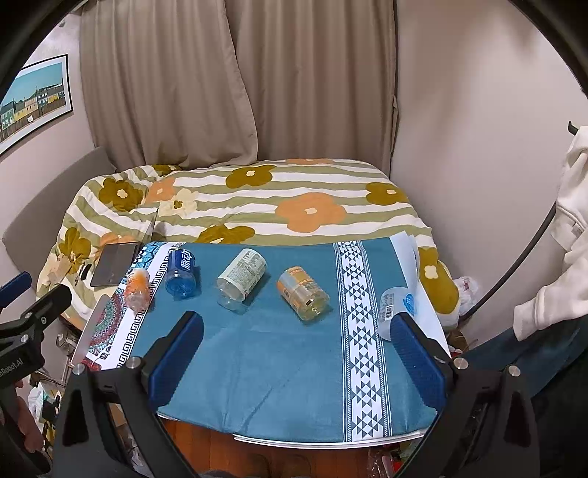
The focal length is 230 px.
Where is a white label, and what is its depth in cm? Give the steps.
Pixel: (248, 267)
Edge pixels: (232, 260), (258, 281)
Apparent span = sqrt((258 - 232)^2 + (281 - 260)^2) = 33 px
Physical span ≈ 6.0 cm
Depth = focal length * physical span / apparent span = 230 * 6.0 / 33 = 41.8 cm
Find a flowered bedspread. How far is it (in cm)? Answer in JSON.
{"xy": [290, 201], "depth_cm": 99.4}
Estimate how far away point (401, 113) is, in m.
1.09
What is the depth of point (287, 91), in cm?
115.7
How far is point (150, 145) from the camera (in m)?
1.26
